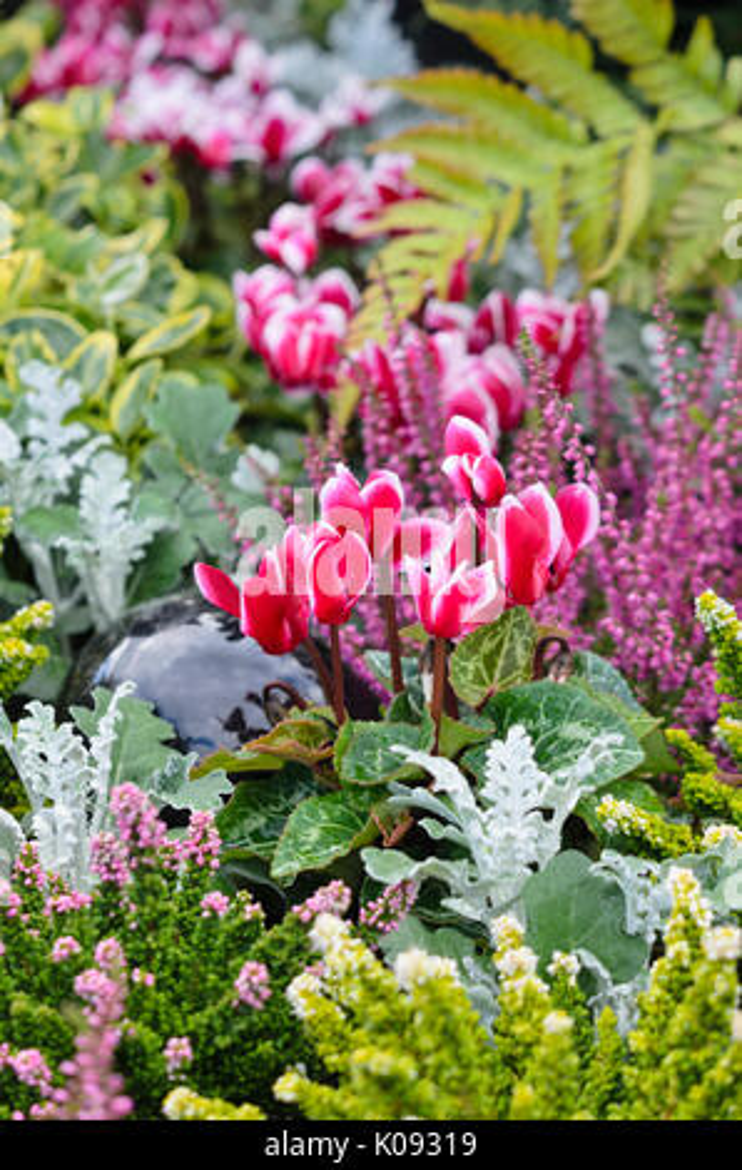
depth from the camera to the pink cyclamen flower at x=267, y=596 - 72 centimetres
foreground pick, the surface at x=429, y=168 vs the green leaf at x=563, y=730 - The green leaf at x=563, y=730
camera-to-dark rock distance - 83 centimetres
